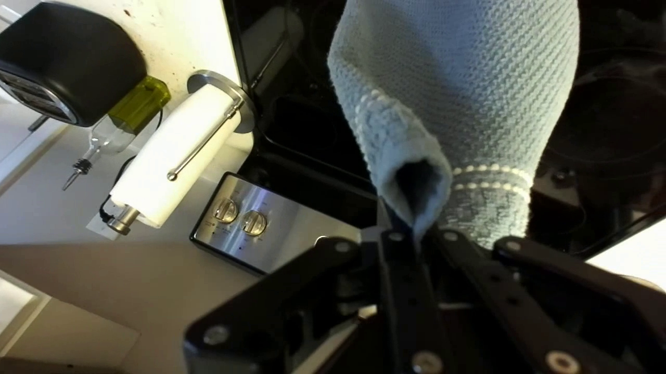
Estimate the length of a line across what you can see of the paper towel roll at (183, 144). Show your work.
Actual size ≈ 27.8 cm
Endpoints: (135, 208), (223, 92)
Apparent size = √((223 − 135)² + (208 − 92)²) = 146 px
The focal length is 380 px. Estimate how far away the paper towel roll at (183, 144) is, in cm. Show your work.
Depth = focal length × actual size ÷ apparent size = 380 × 27.8 ÷ 146 = 72.4 cm
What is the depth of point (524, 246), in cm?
11.9
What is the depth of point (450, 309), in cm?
9.6
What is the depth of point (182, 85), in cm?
84.7
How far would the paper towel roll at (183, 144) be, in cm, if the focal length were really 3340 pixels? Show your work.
Depth = focal length × actual size ÷ apparent size = 3340 × 27.8 ÷ 146 = 636.0 cm
